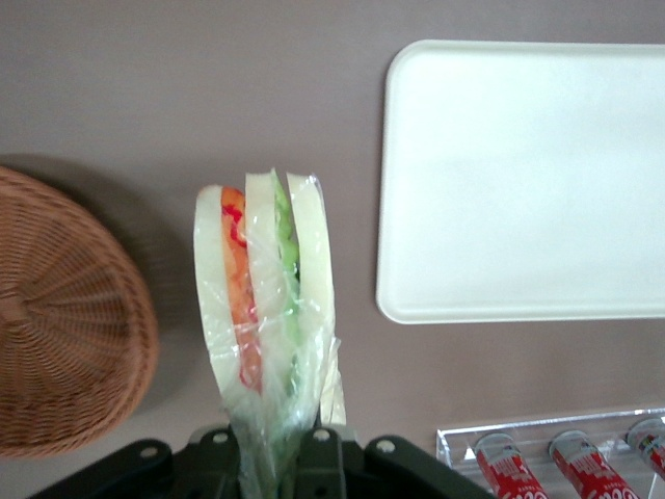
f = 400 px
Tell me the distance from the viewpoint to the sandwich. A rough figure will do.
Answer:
About 5 inches.
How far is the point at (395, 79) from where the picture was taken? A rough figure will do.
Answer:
Looks like 14 inches.
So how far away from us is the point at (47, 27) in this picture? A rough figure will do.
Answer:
The point at (47, 27) sits about 13 inches away.
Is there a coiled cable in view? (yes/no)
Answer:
No
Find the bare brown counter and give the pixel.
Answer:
(208, 94)
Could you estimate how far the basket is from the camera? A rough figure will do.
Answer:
Around 15 inches.
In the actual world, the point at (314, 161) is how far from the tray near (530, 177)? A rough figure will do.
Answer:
That's roughly 8 inches.
